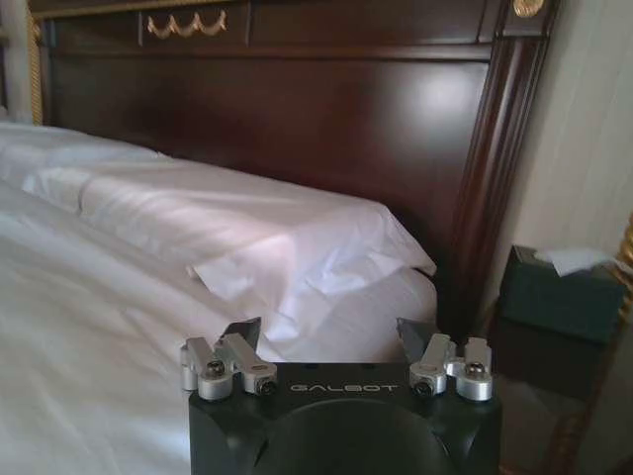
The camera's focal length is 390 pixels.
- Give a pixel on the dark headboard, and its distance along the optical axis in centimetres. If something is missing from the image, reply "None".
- (298, 120), 100 cm
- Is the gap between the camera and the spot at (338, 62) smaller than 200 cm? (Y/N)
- Y
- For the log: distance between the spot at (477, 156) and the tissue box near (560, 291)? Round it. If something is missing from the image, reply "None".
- 30 cm
